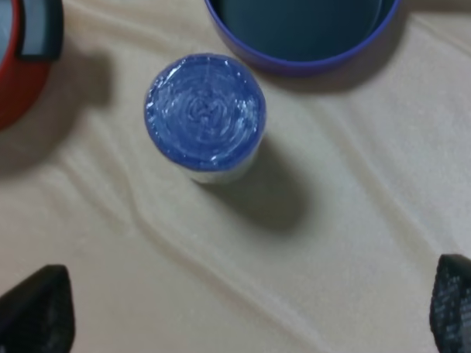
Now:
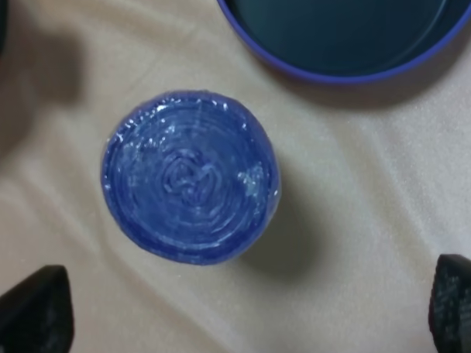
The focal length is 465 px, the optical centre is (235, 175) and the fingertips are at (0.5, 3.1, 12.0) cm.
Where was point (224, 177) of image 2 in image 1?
[228, 107]
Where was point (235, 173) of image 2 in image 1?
[236, 104]
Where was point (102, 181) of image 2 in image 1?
[146, 117]
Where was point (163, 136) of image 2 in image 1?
[185, 83]
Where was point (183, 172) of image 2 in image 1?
[200, 106]
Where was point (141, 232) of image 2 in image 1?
[173, 150]
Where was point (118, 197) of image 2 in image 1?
[156, 127]
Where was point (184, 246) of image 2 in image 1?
[204, 157]
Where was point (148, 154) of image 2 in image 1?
[176, 95]
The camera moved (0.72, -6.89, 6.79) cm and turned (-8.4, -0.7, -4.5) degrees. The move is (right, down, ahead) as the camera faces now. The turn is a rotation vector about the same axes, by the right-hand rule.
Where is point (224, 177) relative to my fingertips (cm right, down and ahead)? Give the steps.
Same point in image 1: (228, 107)
Lens distortion: small
With the camera's turn undone = (228, 107) rotated by (8.4, 0.7, 4.5) degrees = (242, 35)
Parallax in y = 35 - 177 = -142 px
Pixels from centre = 35 - 175 = -140 px
Depth = (focal length · move down - pixels from centre · move ahead) / parallax = (465 · (-6.89) - (-140) · 6.79) / (-142) = (-3203.85 - (-950.6)) / (-142) = -2253.25 / (-142) = 15.9 cm
Right of the camera = (x - centre x) · depth / focal length = (224 - 235) · 15.9 / 465 = -0.4 cm
Down from the camera = (y - centre y) · depth / focal length = (177 - 175) · 15.9 / 465 = 0.1 cm
From the fingertips = (right, down, depth) - fingertips = (-0.4, 0.1, 15.9) - (0.5, 3.1, 12.0) = (-0.9, -3.0, 3.9) cm
Between the fingers? no
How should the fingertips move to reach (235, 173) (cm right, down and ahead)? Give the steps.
Same point in image 1: (236, 104)
Lens distortion: small
With the camera's turn undone = (236, 104) rotated by (8.4, 0.7, 4.5) degrees = (250, 33)
Parallax in y = 33 - 173 = -140 px
Pixels from centre = 33 - 175 = -142 px
Depth = (focal length · move down - pixels from centre · move ahead) / parallax = (465 · (-6.89) - (-142) · 6.79) / (-140) = (-3203.85 - (-964.18)) / (-140) = -2239.67 / (-140) = 16.0 cm
Right of the camera = (x - centre x) · depth / focal length = (235 - 235) · 16.0 / 465 = 0.0 cm
Down from the camera = (y - centre y) · depth / focal length = (173 - 175) · 16.0 / 465 = -0.1 cm
From the fingertips = (right, down, depth) - fingertips = (0.0, -0.1, 16.0) - (0.5, 3.1, 12.0) = (-0.5, -3.2, 4.0) cm
Between the fingers? no
